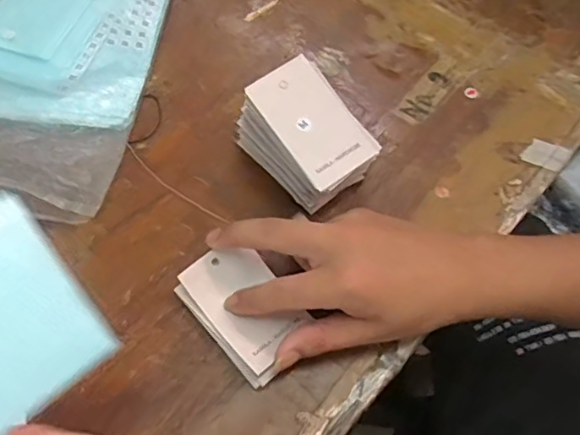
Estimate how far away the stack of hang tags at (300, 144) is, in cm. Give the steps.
Opposite edges: (257, 79), (345, 188)
Physical span ≈ 9.5 cm
Apparent span = √((345 − 257)² + (188 − 79)²) = 140 px
Focal length ≈ 550 px
Depth = focal length × physical span / apparent span = 550 × 9.5 / 140 = 37.3 cm
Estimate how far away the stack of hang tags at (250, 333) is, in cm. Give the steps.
Opposite edges: (189, 265), (278, 373)
Physical span ≈ 8.6 cm
Apparent span = √((278 − 189)² + (373 − 265)²) = 140 px
Depth = focal length × physical span / apparent span = 550 × 8.6 / 140 = 33.8 cm
